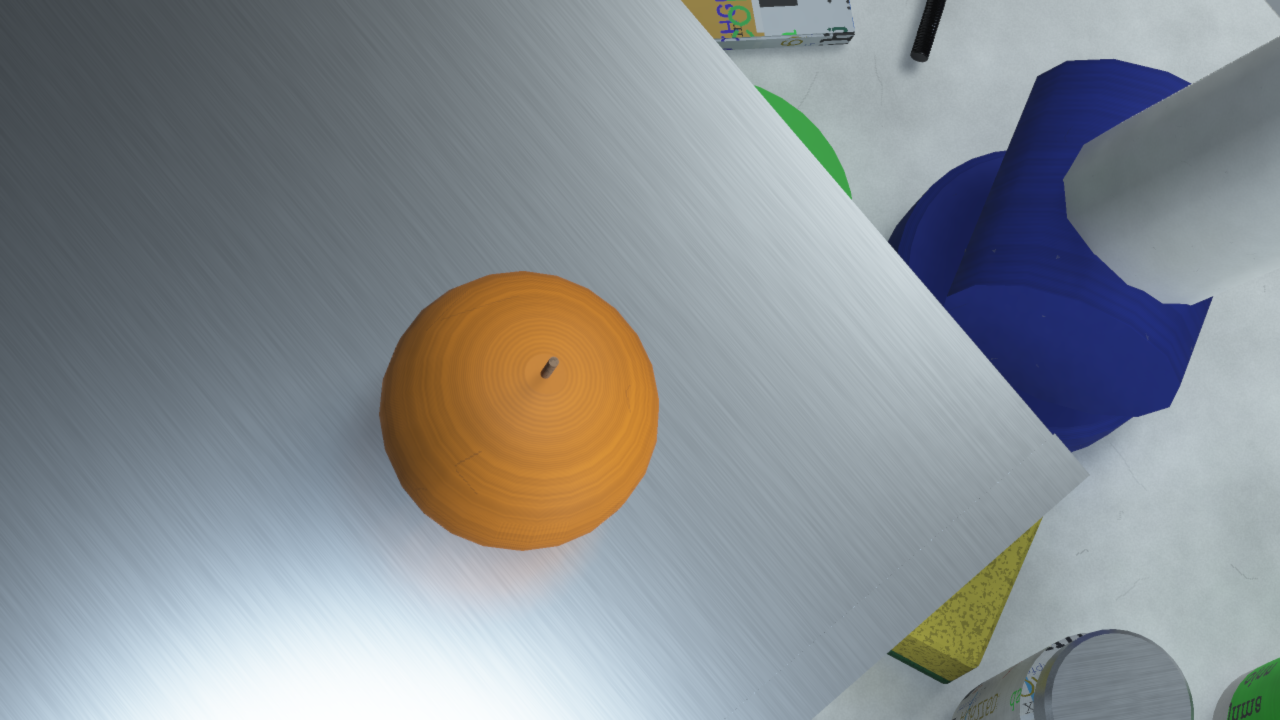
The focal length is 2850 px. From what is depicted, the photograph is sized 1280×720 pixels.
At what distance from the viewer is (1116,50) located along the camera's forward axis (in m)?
1.21

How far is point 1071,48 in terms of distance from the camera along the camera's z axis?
120.9 cm

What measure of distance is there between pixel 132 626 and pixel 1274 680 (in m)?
0.53

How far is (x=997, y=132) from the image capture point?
1.19 meters

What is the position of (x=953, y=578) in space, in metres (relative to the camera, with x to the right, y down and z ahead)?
(0.085, 0.059, 0.771)

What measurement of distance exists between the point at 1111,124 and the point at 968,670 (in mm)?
214

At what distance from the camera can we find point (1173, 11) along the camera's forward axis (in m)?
1.23

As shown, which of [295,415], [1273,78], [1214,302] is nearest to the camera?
[295,415]

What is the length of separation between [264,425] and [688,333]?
0.390 feet

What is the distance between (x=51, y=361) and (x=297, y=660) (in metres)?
0.10

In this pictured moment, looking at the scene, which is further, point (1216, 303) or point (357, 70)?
point (1216, 303)

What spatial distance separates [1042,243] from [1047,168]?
0.113 ft

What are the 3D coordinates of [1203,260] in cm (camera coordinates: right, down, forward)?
(19.5, -3.4, 98.6)

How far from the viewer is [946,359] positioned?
2.595 feet

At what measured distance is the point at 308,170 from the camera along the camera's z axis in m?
0.76

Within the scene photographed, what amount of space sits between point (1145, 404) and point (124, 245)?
46.1 centimetres

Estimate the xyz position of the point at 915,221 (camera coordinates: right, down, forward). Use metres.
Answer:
(0.109, -0.055, 1.130)

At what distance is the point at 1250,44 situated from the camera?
1.23m

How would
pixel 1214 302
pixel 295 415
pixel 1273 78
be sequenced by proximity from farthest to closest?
pixel 1214 302 → pixel 1273 78 → pixel 295 415

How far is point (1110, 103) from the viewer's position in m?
1.05

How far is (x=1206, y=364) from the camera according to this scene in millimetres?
1179
